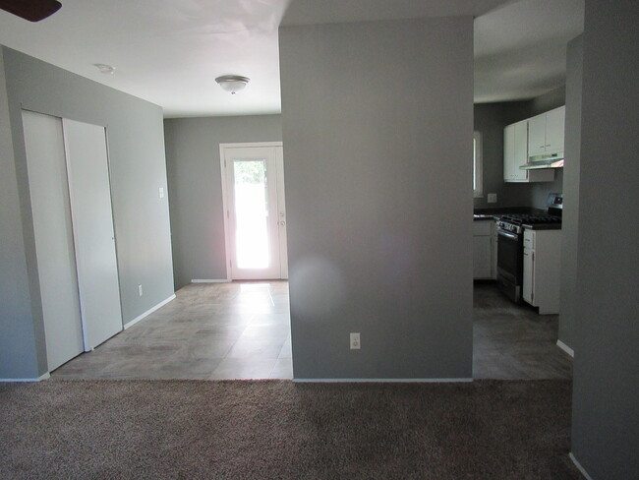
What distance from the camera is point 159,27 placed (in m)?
2.73

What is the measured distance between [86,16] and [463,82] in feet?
7.54

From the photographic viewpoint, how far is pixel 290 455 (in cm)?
230

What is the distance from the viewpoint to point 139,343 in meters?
4.11

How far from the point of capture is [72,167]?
3.73 metres

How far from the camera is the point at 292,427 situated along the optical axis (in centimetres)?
257

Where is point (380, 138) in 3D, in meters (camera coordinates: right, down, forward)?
(0.41, -0.67, 2.89)

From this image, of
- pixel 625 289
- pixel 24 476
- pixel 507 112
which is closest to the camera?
pixel 625 289

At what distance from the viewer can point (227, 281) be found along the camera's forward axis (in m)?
6.75

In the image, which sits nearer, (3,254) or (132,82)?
(3,254)

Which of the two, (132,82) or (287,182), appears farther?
(132,82)

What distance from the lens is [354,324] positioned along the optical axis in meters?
3.05

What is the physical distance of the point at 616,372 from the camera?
179 centimetres

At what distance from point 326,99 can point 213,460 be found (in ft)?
7.36

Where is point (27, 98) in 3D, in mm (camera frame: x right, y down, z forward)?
(-2159, -1041, 3240)

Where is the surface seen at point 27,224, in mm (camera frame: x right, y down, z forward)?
(-2124, -111, 3188)

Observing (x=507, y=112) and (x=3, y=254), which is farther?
(x=507, y=112)

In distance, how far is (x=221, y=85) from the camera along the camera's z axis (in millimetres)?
4117

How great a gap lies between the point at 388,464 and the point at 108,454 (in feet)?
4.92

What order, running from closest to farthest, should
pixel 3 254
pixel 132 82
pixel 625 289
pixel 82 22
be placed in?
pixel 625 289, pixel 82 22, pixel 3 254, pixel 132 82

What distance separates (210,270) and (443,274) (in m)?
4.56

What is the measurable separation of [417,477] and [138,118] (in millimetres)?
4486

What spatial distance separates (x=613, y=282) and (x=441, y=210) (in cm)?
124
